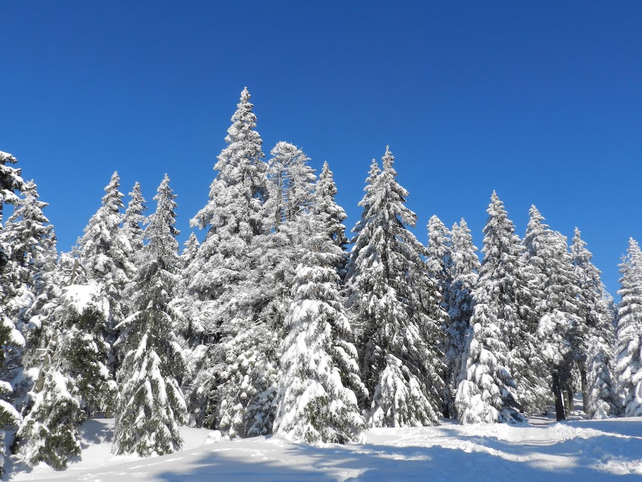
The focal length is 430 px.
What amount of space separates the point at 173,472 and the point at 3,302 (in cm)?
1193

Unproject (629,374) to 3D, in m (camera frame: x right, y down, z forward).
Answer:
(24.08, 10.39, 33.44)

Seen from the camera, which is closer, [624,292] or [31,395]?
[31,395]

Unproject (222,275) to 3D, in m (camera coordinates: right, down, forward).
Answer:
(-5.73, 2.00, 25.06)

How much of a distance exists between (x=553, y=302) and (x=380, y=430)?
74.2 feet

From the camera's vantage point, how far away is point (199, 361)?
24.9 m

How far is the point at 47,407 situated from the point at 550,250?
3745 centimetres

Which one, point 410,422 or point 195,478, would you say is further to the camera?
point 410,422

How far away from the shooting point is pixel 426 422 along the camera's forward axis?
2250 centimetres

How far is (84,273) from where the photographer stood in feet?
73.7

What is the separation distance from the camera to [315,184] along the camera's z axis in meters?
27.4

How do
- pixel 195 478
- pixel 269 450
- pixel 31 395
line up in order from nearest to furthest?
pixel 195 478, pixel 269 450, pixel 31 395

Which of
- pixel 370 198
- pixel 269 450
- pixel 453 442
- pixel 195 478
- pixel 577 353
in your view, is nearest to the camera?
pixel 195 478

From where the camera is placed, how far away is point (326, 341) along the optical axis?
59.5 ft

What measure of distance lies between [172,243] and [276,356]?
820 centimetres

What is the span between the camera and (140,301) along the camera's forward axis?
866 inches

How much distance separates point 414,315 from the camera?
26109 millimetres

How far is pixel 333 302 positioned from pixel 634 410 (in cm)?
2823

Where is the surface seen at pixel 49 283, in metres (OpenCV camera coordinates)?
(-17.47, 2.73, 27.62)

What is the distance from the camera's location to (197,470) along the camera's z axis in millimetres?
9766

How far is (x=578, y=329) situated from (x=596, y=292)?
13475 millimetres

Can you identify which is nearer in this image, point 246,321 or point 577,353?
point 246,321

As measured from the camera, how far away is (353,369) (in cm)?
1867
